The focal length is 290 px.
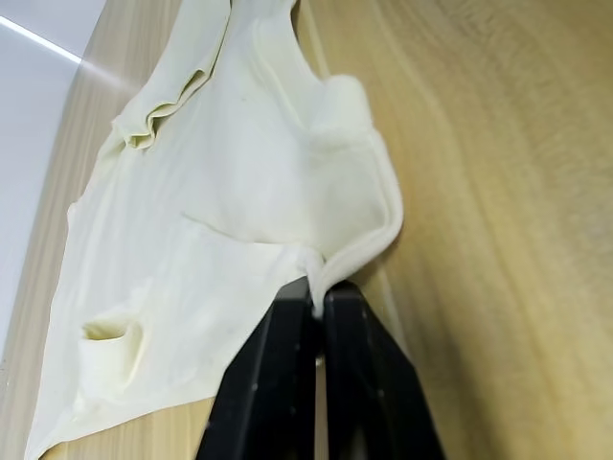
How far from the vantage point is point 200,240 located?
16.0cm

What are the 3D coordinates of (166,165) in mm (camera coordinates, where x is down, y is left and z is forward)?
(-70, 124, 250)

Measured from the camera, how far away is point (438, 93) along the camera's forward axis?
9.6 cm

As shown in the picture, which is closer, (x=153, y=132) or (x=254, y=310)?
(x=254, y=310)

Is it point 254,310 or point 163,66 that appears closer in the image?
point 254,310

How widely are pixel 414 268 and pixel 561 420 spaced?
0.154 feet

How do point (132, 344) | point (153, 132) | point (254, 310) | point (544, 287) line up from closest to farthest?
point (544, 287) → point (254, 310) → point (132, 344) → point (153, 132)

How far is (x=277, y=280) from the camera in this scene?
0.114 meters

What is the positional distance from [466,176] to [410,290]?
1.48 inches

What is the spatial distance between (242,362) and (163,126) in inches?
9.57

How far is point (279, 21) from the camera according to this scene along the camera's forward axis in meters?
0.146

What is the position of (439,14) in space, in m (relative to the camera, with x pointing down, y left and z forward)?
(-0.083, -0.046, 0.103)

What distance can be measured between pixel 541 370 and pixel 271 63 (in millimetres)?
163

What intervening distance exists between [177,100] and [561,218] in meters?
0.254

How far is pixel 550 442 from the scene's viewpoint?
6.5 centimetres

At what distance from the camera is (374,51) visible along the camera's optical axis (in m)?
0.120

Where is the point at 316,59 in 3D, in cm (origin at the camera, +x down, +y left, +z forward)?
(-8.7, -0.3, 13.5)

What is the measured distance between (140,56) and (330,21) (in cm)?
33.0

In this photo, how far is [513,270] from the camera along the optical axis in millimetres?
74

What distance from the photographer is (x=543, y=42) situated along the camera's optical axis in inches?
3.23

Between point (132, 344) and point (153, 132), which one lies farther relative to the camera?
point (153, 132)

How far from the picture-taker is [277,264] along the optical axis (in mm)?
116

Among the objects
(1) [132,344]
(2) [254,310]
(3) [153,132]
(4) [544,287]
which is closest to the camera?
(4) [544,287]
